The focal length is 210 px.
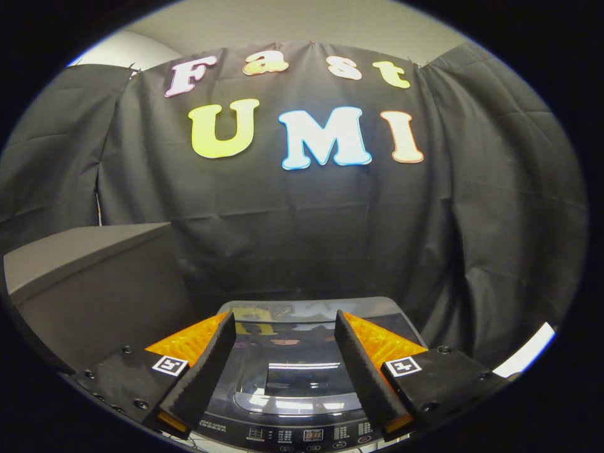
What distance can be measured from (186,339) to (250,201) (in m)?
0.746

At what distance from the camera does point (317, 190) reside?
78.4 cm

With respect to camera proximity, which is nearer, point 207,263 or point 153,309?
point 153,309

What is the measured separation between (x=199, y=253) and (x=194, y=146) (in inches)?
21.13

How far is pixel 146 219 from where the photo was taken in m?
0.713

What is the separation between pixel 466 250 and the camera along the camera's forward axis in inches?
25.02

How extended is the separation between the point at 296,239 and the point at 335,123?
0.570m

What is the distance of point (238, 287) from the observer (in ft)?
2.794

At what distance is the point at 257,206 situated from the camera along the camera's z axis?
0.799m

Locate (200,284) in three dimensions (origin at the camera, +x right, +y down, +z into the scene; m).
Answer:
(-0.461, 0.302, 0.823)

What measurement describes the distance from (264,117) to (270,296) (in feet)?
2.938

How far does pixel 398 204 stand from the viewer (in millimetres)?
786

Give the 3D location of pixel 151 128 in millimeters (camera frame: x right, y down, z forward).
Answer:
(-685, -538, 657)

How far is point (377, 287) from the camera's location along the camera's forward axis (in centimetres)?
85.9

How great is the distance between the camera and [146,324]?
20.2 cm

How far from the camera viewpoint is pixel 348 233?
2.655 feet

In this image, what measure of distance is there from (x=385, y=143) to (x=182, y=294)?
0.898 metres

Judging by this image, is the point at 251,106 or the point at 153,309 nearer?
the point at 153,309

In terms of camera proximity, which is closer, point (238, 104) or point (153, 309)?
point (153, 309)

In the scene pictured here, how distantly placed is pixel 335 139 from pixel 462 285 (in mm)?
891

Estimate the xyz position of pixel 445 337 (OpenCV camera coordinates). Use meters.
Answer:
(0.709, 0.598, 0.668)
